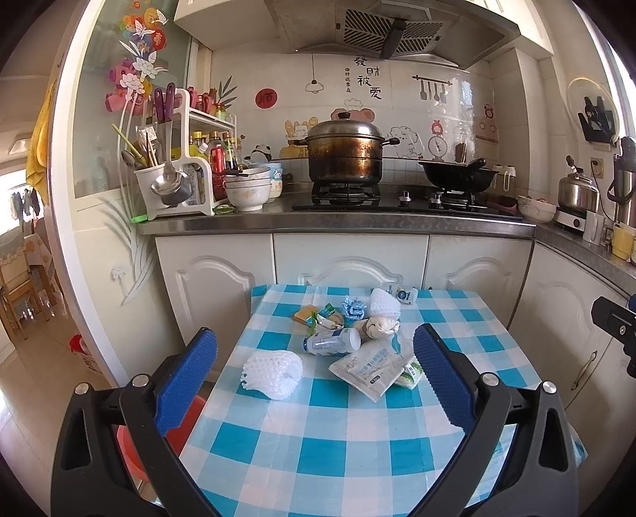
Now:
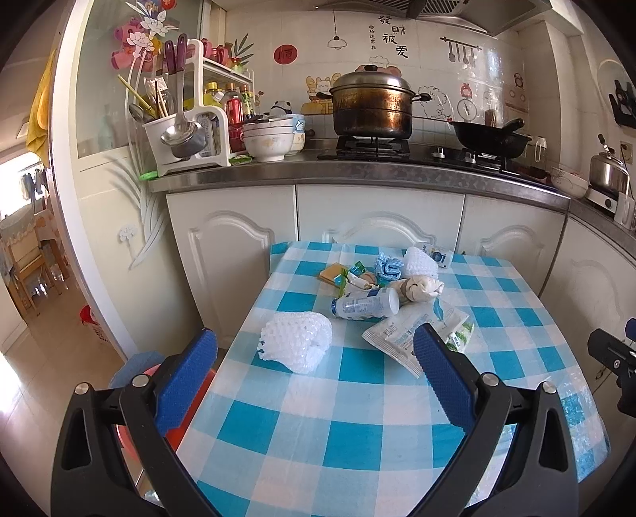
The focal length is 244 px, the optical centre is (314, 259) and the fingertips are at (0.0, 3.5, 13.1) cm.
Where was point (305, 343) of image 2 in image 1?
[278, 375]
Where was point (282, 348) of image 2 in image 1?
[261, 379]
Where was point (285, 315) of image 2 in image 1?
[262, 353]
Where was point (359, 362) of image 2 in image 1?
[327, 390]
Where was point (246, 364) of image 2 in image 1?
[232, 392]
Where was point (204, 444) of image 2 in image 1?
[199, 456]
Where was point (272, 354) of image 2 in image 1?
[253, 384]
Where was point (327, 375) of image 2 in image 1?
[300, 401]
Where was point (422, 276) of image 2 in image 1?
[380, 317]
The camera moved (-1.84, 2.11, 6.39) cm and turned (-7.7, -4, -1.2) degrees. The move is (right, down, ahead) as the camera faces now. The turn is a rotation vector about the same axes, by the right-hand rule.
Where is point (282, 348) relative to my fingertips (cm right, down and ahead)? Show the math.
Match in image 1: (261, 379)
Lens distortion: too large to triangulate
Depth ~ 25.0 cm
Right of the camera ~ -3.4 cm
Down from the camera ~ 9.5 cm
From the fingertips = (right, down, depth) - fingertips = (-3.4, 9.5, 25.0) - (0.0, 3.5, 13.1) = (-3.4, 6.0, 11.9) cm
Between the fingers? no
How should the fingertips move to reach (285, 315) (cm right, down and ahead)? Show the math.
Match in image 1: (262, 353)
Lens distortion: small
With the camera's turn undone = (262, 353) rotated by (7.7, 4, 1.2) degrees = (280, 315)
Shift in x = 280 - 285 = -5 px, too small to triangulate
Depth ~ 27.2 cm
Right of the camera ~ -3.3 cm
Down from the camera ~ 6.4 cm
From the fingertips = (right, down, depth) - fingertips = (-3.3, 6.4, 27.2) - (0.0, 3.5, 13.1) = (-3.3, 2.9, 14.1) cm
Between the fingers? no
